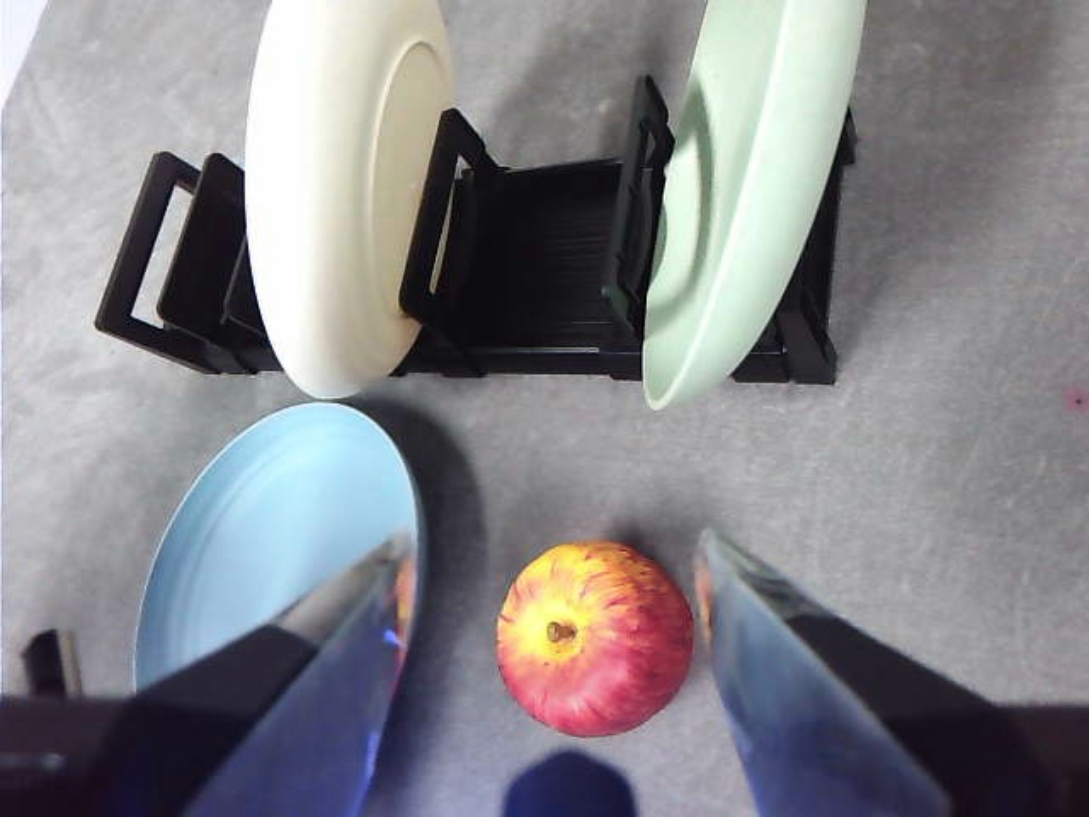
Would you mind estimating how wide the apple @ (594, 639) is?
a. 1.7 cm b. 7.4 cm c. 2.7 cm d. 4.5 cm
b
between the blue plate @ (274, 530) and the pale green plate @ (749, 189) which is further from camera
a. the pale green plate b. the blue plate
b
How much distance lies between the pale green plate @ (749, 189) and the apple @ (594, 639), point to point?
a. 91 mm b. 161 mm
b
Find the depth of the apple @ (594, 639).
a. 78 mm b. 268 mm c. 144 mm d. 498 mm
b
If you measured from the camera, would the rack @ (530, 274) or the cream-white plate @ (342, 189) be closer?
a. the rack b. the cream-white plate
b
